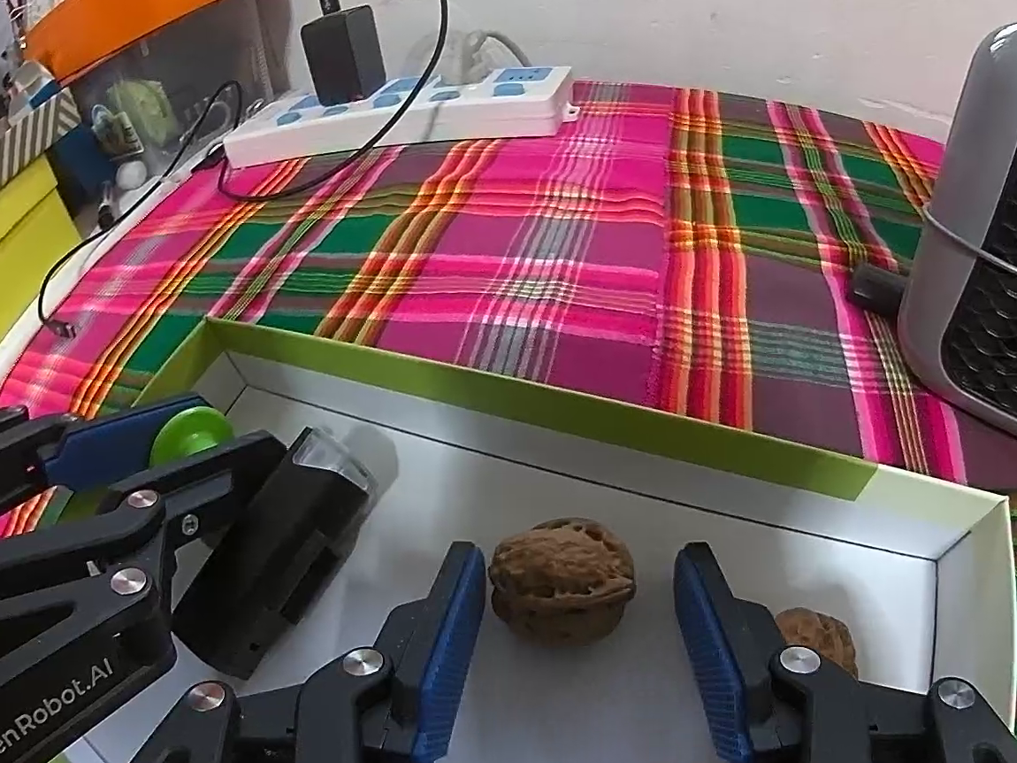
Operator: After a quarter turn clockwise of the image, which of the walnut or the white power strip lies closer to the left edge?
Robot: the walnut
Operator: Treating the picture as a map oriented with south at the top, which is further south: the walnut or the white power strip?
Robot: the white power strip
Operator: Does reaching the white power strip with the camera take a longer move than reaching the walnut?
Robot: yes
